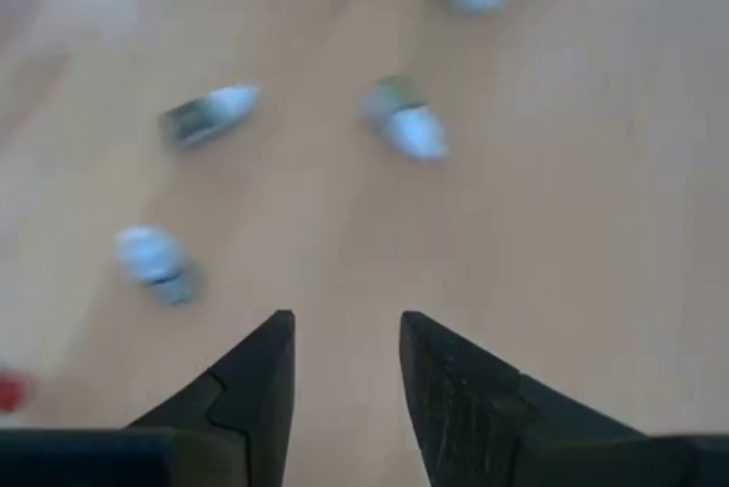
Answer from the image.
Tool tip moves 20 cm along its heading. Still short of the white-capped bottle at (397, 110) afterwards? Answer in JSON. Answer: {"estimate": false}
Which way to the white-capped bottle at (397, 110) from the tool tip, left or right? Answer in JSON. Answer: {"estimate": "right"}
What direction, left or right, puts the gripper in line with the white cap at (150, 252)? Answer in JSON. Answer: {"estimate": "left"}
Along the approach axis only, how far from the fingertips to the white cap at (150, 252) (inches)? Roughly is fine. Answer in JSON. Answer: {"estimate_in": 3}
